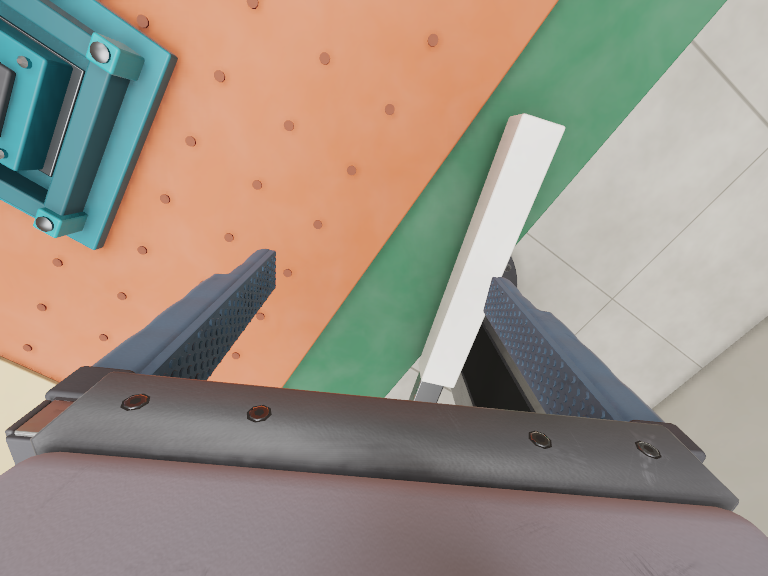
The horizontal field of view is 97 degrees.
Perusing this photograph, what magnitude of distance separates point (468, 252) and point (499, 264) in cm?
2.8

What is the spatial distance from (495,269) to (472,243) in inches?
1.19

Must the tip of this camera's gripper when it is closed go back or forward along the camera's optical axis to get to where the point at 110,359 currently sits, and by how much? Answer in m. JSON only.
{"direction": "back", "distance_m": 0.115}

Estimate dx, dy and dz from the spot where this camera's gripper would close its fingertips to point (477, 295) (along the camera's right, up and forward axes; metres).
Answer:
(0.081, -0.010, 0.087)

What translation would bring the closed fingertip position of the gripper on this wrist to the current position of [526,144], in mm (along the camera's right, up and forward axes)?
(104, 101, 42)

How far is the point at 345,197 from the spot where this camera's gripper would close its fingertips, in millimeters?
123

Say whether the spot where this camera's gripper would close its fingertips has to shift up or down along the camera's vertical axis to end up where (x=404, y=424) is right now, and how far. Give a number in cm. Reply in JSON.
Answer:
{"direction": "down", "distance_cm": 3.2}

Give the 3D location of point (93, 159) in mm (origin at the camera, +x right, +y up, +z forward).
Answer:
(-225, 99, 265)

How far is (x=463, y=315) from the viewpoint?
30.3 centimetres

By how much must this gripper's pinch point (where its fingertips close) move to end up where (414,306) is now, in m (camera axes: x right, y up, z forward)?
(0.031, -0.023, 0.141)

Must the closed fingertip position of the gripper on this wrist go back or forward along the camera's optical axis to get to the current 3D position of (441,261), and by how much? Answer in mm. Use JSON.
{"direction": "forward", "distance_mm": 122}

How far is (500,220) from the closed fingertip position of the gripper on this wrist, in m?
0.122

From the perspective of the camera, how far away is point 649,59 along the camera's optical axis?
10.58 inches

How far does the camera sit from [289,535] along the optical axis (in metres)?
0.048

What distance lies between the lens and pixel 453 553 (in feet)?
0.160

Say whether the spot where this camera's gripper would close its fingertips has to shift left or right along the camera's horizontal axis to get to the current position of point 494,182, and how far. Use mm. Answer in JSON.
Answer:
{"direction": "right", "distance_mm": 86}

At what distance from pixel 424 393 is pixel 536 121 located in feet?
0.854

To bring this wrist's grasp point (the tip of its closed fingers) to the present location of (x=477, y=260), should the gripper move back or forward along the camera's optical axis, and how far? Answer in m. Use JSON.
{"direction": "forward", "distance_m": 0.075}

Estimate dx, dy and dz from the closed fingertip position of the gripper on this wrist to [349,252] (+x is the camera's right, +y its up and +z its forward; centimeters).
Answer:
(-3.2, 2.9, 11.0)

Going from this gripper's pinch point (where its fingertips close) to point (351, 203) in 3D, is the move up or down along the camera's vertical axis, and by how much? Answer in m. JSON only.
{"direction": "up", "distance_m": 0.071}
